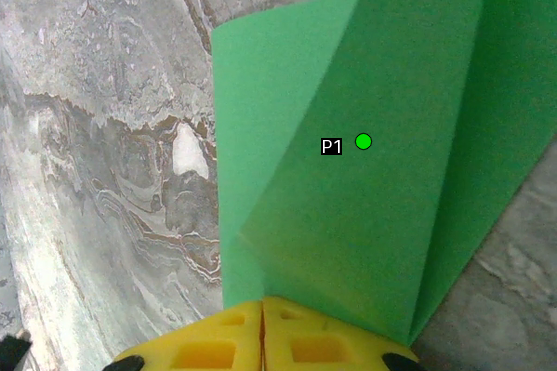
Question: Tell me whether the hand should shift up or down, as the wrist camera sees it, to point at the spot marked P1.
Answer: up

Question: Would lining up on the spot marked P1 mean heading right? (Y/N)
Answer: Y

